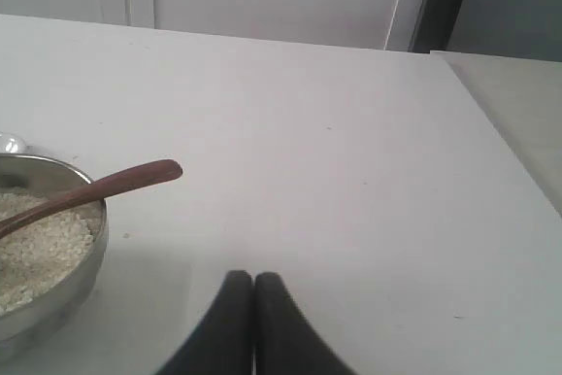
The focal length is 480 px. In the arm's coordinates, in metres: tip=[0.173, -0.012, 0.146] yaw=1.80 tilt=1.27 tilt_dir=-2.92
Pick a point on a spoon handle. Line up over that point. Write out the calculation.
Spoon handle: at (96, 190)
Going straight down, the gripper lands: below the picture
Offset right in the picture ≈ -0.087 m
Offset up in the picture ≈ 0.149 m
Picture right, in the arm's axes = (cos(yaw), sin(yaw)) = (cos(1.80), sin(1.80)) = (-0.227, 0.974)
Picture up, in the arm's axes = (-sin(yaw), cos(yaw)) = (-0.974, -0.227)
Move = offset right × picture right + offset up × picture up = -0.087 × (-0.227, 0.974) + 0.149 × (-0.974, -0.227) = (-0.125, -0.119) m
Target = tip + move = (0.173, -0.012) + (-0.125, -0.119) = (0.048, -0.131) m
Length of the move = √((-0.125)² + (-0.119)²) = 0.173 m
Lined up before moving (within 0.02 m)? 0.173 ≥ 0.02, so no
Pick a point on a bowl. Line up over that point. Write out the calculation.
Bowl: at (38, 288)
Going straight down, the gripper lands: below the picture
Offset right in the picture ≈ -0.108 m
Offset up in the picture ≈ 0.096 m
Picture right, in the arm's axes = (cos(yaw), sin(yaw)) = (cos(1.80), sin(1.80)) = (-0.227, 0.974)
Picture up, in the arm's axes = (-sin(yaw), cos(yaw)) = (-0.974, -0.227)
Move = offset right × picture right + offset up × picture up = -0.108 × (-0.227, 0.974) + 0.096 × (-0.974, -0.227) = (-0.069, -0.127) m
Target = tip + move = (0.173, -0.012) + (-0.069, -0.127) = (0.104, -0.139) m
Length of the move = √((-0.069)² + (-0.127)²) = 0.145 m
Lined up before moving (within 0.02 m)? 0.145 ≥ 0.02, so no
